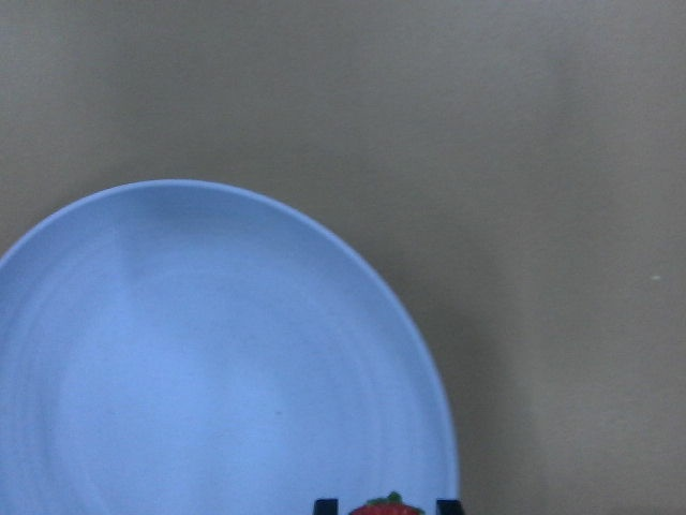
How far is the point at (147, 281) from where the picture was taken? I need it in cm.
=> 22.9 cm
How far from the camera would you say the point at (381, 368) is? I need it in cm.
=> 21.0 cm
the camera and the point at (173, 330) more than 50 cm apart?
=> No
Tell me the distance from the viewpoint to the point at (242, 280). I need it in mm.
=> 223 mm
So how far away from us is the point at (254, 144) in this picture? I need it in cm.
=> 22.6 cm
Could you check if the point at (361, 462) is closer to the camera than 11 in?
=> Yes
